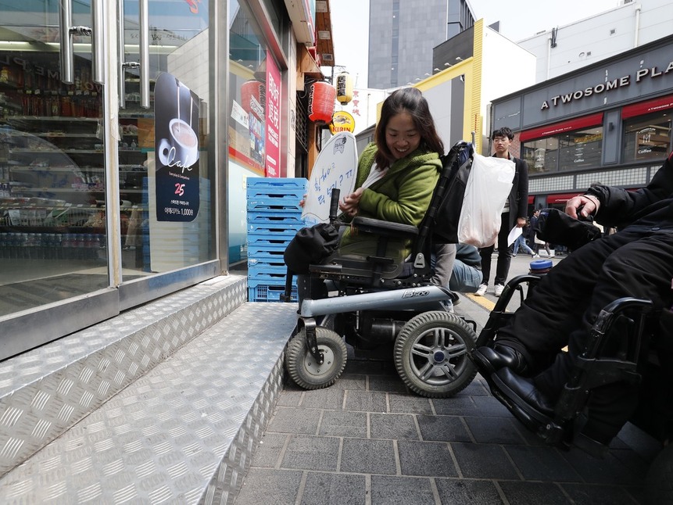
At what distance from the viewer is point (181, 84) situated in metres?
3.17

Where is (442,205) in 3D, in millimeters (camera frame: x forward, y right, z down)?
(2268, 619, -274)

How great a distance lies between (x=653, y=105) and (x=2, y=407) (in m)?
20.1

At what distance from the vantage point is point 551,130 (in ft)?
62.2

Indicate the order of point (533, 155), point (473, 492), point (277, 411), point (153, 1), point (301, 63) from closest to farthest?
1. point (473, 492)
2. point (277, 411)
3. point (153, 1)
4. point (301, 63)
5. point (533, 155)

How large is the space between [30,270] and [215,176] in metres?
1.72

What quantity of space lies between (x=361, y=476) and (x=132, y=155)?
240 cm

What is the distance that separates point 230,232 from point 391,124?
110 inches

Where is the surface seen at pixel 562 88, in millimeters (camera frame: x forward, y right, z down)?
(18477, 10836, -7844)

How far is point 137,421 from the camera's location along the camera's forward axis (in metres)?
1.58

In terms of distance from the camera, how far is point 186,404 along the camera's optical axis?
5.71ft

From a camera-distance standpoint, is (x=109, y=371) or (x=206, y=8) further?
(x=206, y=8)

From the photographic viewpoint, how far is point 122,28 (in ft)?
7.98

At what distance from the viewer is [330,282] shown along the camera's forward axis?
290 centimetres

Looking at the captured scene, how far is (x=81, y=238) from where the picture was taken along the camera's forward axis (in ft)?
8.32

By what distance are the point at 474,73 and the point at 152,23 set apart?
25.0m

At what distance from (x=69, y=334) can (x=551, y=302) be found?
2.19m

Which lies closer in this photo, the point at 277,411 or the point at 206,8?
the point at 277,411

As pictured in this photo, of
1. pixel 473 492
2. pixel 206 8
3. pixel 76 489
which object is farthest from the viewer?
pixel 206 8

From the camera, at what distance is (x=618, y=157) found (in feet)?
52.7

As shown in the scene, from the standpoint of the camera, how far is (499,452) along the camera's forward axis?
5.78 ft

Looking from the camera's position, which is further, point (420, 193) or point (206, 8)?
point (206, 8)

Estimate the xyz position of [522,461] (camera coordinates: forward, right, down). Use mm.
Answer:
(1687, 811, 909)
